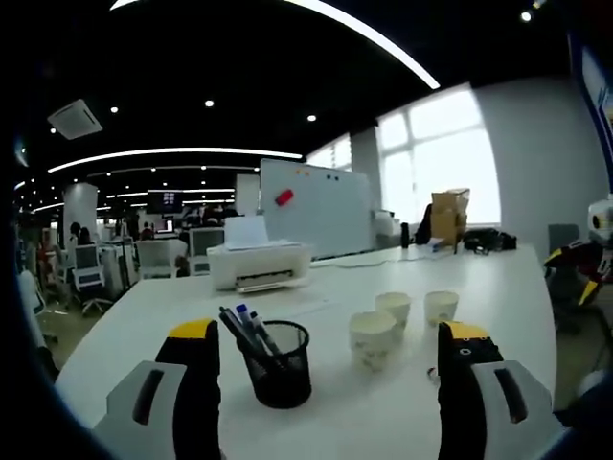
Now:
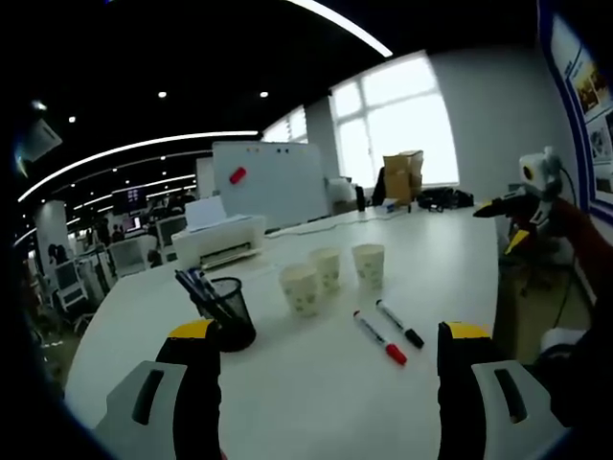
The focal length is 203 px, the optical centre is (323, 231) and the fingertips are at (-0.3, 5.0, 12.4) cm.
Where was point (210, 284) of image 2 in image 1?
[263, 327]
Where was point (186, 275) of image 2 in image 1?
[233, 314]
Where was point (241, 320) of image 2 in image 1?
[297, 373]
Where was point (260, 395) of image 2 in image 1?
out of view
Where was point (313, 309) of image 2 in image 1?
[382, 364]
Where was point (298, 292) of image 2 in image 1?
[371, 347]
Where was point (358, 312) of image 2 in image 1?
[433, 370]
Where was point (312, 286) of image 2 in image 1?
[388, 340]
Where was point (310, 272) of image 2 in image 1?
[388, 325]
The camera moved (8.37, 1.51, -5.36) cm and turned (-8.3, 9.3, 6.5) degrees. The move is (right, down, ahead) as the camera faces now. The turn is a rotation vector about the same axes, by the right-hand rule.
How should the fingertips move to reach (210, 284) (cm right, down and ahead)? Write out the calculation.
Same point in image 1: (263, 327)
Lens distortion: too large to triangulate
Depth ≈ 28.7 cm
Right of the camera ≈ -18.7 cm
Down from the camera ≈ 8.7 cm
From the fingertips = (right, down, depth) - fingertips = (-18.7, 8.7, 28.7) - (-0.3, 5.0, 12.4) = (-18.4, 3.7, 16.3) cm
Between the fingers? no
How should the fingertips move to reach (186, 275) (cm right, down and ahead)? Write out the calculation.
Same point in image 1: (233, 314)
Lens distortion: too large to triangulate
Depth ≈ 25.7 cm
Right of the camera ≈ -21.4 cm
Down from the camera ≈ 6.9 cm
From the fingertips = (right, down, depth) - fingertips = (-21.4, 6.9, 25.7) - (-0.3, 5.0, 12.4) = (-21.1, 1.9, 13.3) cm
Between the fingers? no
